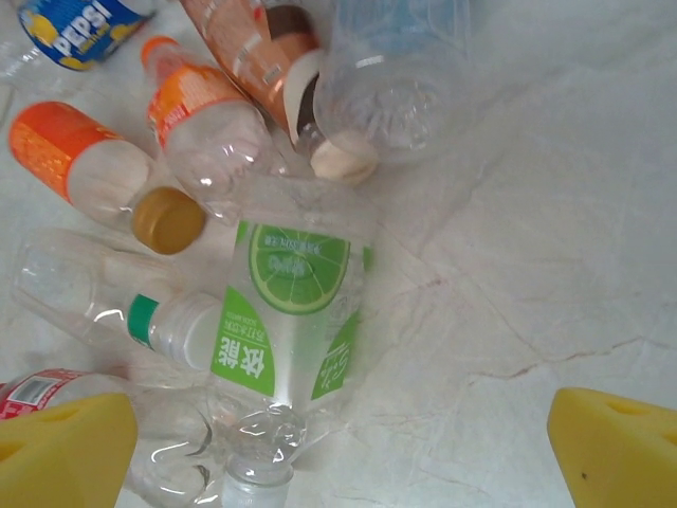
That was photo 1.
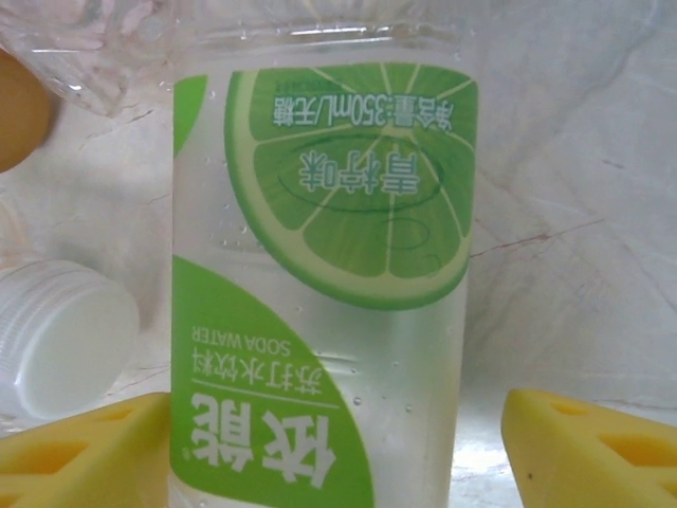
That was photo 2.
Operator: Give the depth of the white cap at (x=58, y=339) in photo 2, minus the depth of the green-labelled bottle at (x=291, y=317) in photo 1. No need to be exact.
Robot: -8 cm.
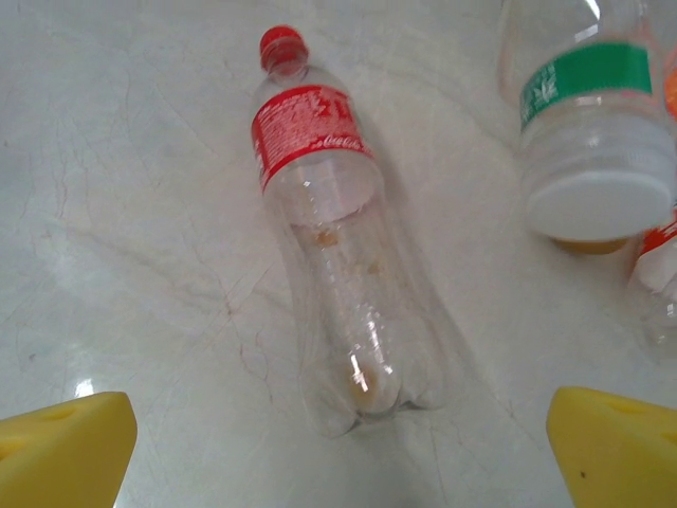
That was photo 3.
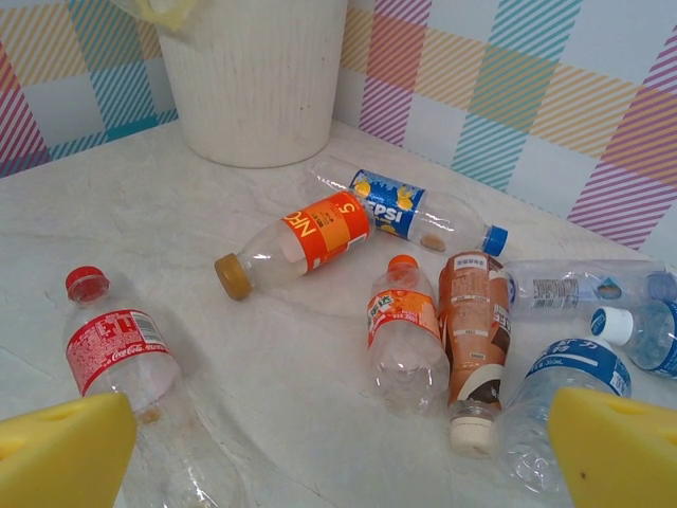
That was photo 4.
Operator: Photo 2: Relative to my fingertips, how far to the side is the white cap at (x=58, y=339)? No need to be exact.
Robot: 7 cm left.
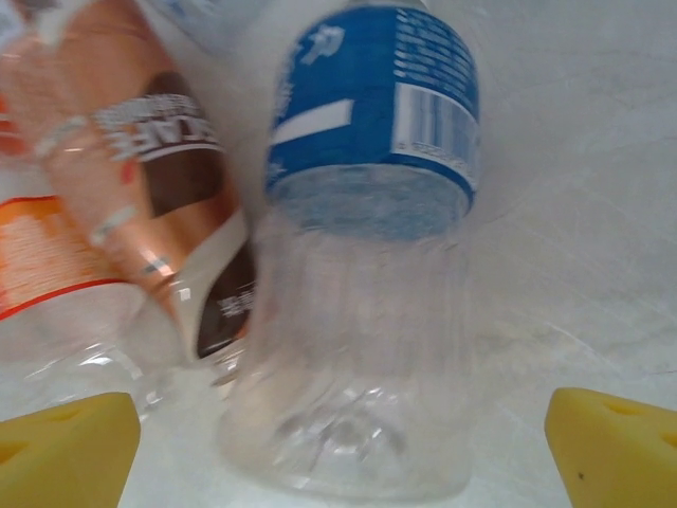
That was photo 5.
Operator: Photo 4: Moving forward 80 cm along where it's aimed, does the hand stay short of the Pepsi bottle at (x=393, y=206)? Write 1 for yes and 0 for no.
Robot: 0
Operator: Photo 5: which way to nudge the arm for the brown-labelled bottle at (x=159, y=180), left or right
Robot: Left.
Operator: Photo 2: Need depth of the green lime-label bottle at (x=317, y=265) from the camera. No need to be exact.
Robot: 6 cm.
